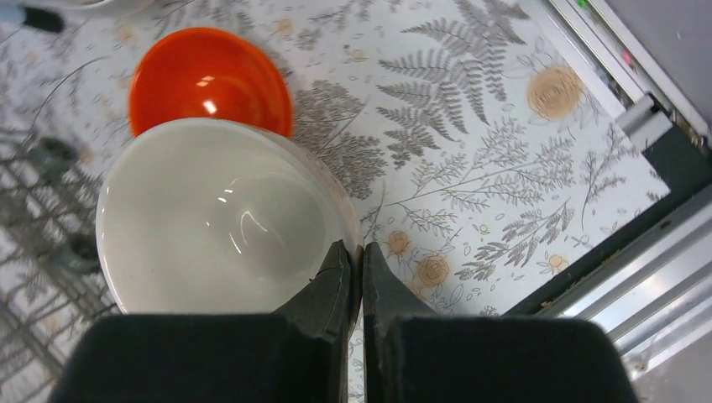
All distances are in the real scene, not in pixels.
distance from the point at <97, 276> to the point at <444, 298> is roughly 13.0 in
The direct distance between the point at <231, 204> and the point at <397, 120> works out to 6.6 in.
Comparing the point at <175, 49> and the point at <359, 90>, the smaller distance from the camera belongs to the point at <175, 49>.
